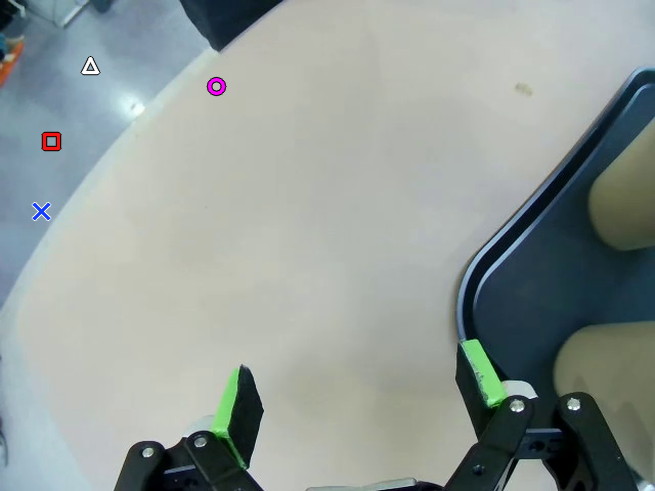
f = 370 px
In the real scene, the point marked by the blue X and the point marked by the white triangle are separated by 0.818m, point to point.
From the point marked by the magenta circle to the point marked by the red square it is 1.865m.
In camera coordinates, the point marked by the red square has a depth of 1.541m.
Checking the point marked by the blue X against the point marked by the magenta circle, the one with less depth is the point marked by the magenta circle.
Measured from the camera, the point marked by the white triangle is 1.544m away.
